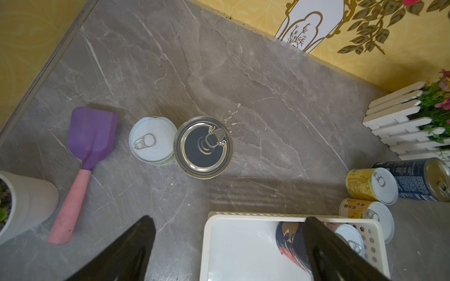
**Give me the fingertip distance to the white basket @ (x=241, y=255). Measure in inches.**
Roughly 10.6 inches.

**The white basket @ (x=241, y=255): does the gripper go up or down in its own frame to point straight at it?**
Down.

